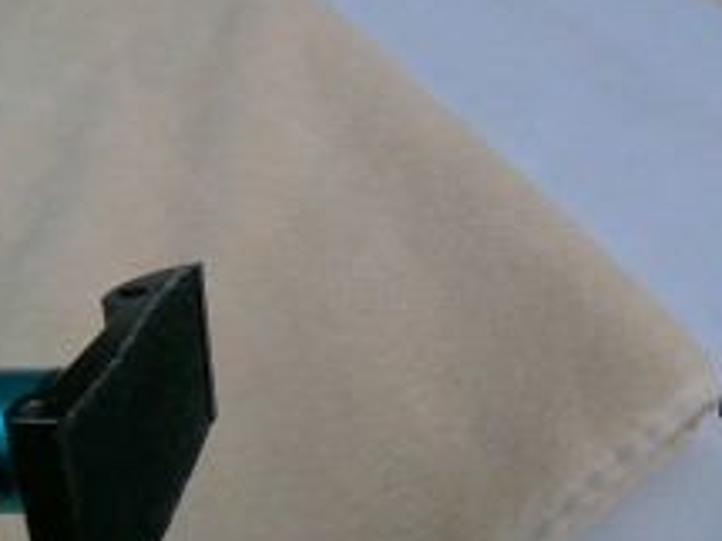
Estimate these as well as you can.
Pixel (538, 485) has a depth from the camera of 18.1 cm.
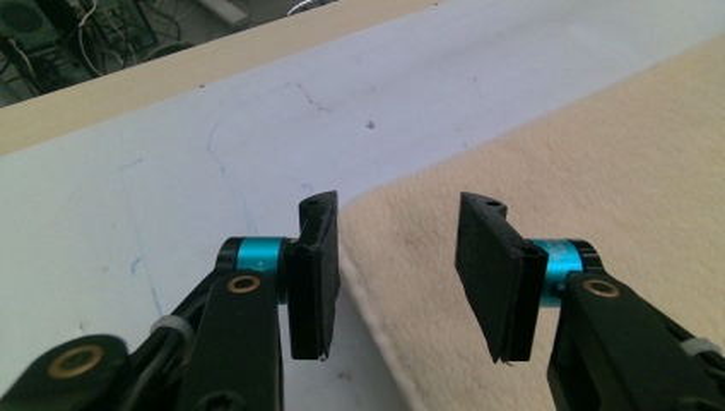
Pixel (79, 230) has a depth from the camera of 19.5 cm.
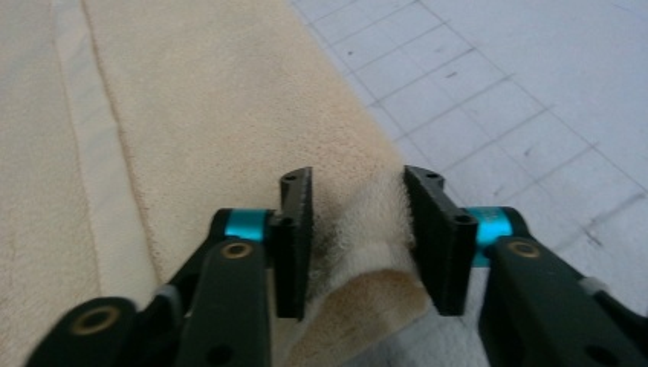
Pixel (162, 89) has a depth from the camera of 15.0 cm.
